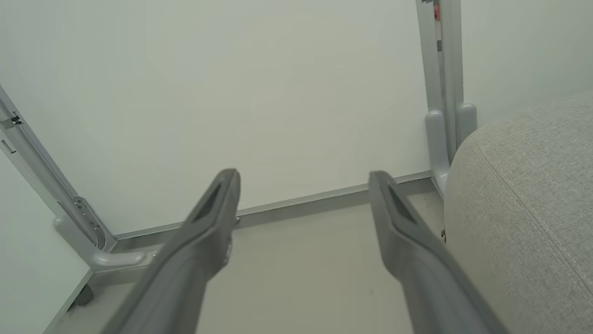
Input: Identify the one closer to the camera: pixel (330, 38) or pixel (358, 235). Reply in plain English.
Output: Pixel (330, 38), I think.
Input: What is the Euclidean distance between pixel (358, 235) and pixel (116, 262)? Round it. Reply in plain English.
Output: About 60cm apart.
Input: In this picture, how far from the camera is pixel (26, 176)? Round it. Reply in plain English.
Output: Estimated at 69cm.
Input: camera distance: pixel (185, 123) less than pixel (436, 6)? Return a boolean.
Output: False
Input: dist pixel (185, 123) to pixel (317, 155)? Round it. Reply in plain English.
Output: It comes to 31cm.
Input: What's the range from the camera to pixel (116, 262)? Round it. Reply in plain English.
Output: The depth is 80cm.
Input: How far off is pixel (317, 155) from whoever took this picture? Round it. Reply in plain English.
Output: Roughly 76cm.
